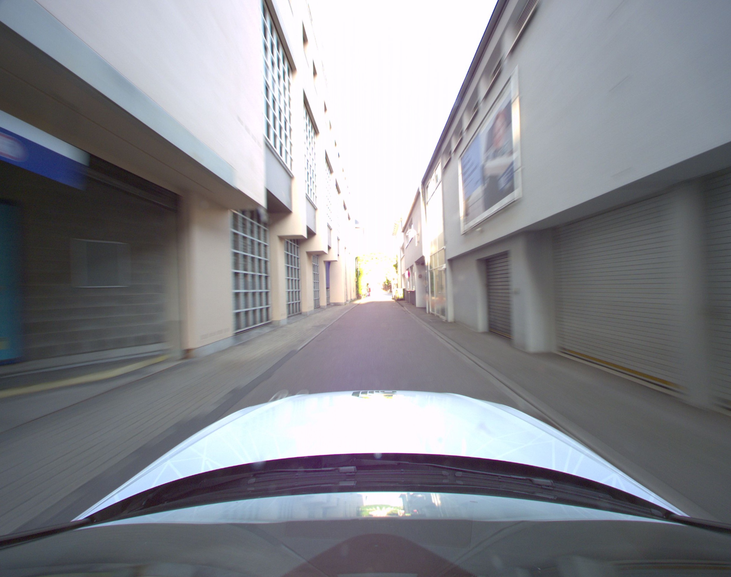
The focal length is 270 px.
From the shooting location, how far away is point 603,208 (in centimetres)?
431

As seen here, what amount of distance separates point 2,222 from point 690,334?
383 inches

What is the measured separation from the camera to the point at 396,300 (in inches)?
1301

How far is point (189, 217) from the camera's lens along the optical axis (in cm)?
587

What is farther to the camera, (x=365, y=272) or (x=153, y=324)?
(x=365, y=272)

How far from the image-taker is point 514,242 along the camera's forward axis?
629 centimetres

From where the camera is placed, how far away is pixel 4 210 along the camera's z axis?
14.4 ft

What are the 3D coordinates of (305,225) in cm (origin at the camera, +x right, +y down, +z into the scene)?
(-279, -260, 1172)

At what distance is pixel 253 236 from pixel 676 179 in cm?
1022

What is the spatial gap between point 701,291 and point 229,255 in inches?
375

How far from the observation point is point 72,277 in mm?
4899

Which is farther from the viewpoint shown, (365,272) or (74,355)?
(365,272)

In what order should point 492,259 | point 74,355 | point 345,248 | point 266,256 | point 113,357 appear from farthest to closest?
point 345,248, point 266,256, point 492,259, point 113,357, point 74,355

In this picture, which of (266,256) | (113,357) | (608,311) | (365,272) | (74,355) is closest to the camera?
(608,311)

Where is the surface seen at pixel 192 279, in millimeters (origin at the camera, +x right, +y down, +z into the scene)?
(-3826, -146, 5875)

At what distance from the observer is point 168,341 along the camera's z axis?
5841mm

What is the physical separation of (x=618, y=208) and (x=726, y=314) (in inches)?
77.6

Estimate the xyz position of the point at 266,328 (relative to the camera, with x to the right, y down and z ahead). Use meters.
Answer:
(-3.91, 1.53, 10.23)

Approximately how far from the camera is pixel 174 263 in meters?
5.84

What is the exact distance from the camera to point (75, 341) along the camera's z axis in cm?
490

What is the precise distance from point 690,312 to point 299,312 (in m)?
14.0

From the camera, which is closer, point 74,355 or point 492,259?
point 74,355

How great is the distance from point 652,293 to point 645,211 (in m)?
1.15
